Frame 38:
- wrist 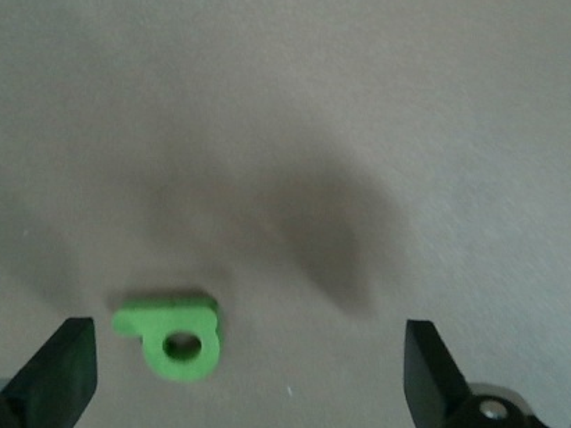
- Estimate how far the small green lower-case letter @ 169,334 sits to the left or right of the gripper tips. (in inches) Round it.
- 1in to the left to line up with the small green lower-case letter @ 169,334.
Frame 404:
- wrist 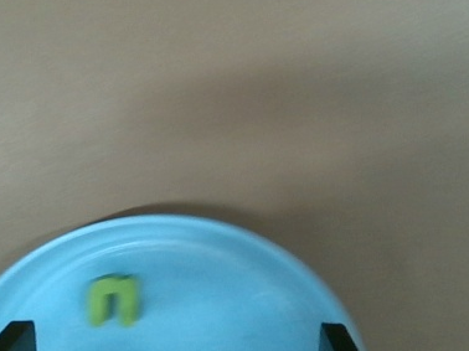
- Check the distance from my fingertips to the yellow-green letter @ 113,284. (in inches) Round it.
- 3in.
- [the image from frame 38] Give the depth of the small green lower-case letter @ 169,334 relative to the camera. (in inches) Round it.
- Roughly 6in.
